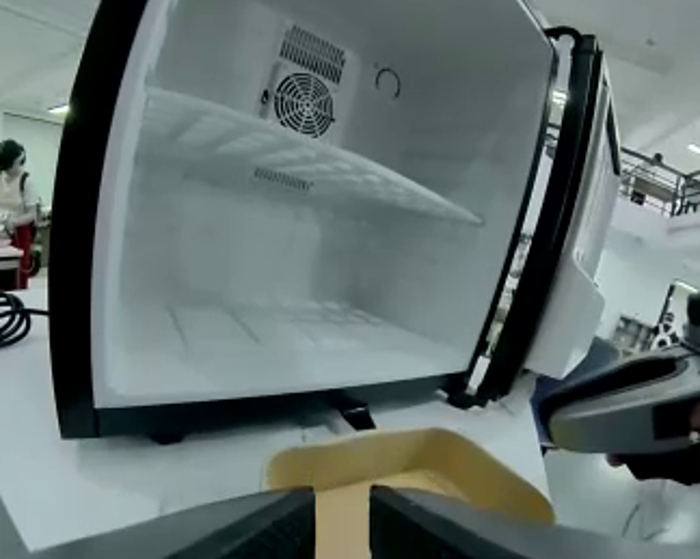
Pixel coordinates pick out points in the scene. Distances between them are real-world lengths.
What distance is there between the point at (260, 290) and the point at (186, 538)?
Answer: Around 14.5 inches.
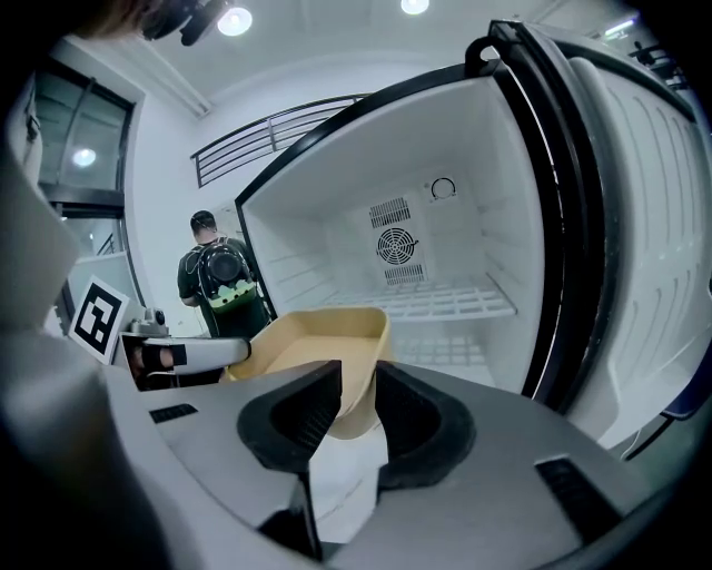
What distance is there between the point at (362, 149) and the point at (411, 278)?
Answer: Around 11.0 inches.
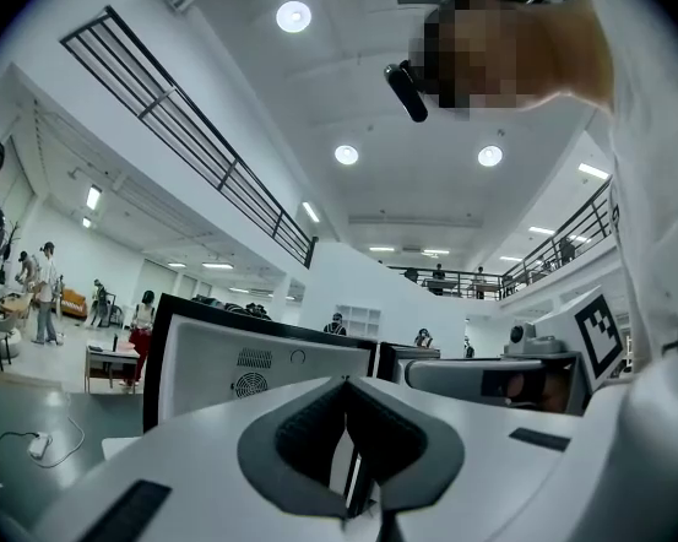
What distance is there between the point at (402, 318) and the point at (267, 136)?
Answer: Around 190.1 inches.
